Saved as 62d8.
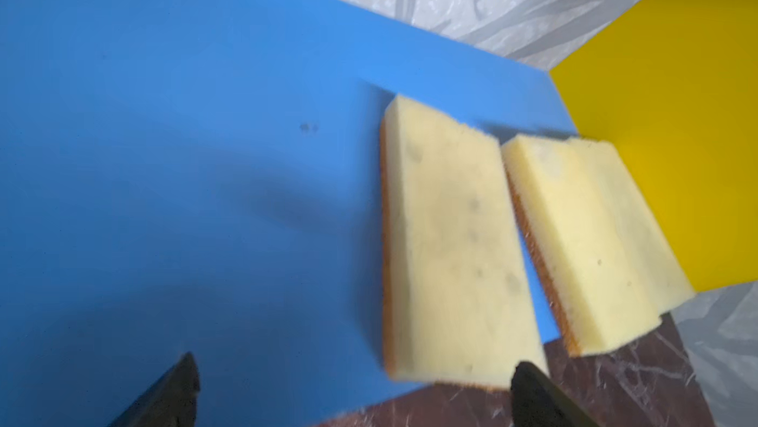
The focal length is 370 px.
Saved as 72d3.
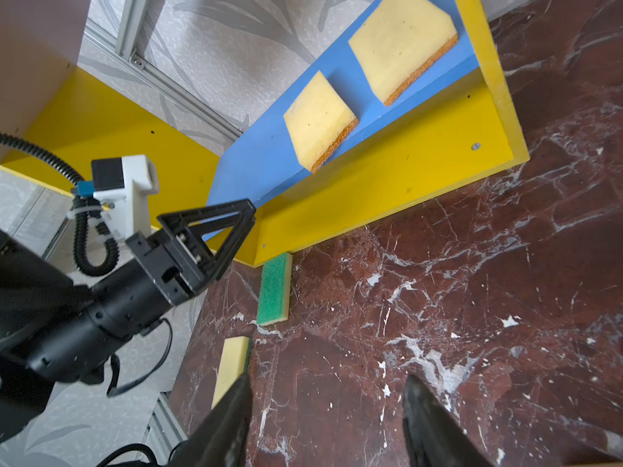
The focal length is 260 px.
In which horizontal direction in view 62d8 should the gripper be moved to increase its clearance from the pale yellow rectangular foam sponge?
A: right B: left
B

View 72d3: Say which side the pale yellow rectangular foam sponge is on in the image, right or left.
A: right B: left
A

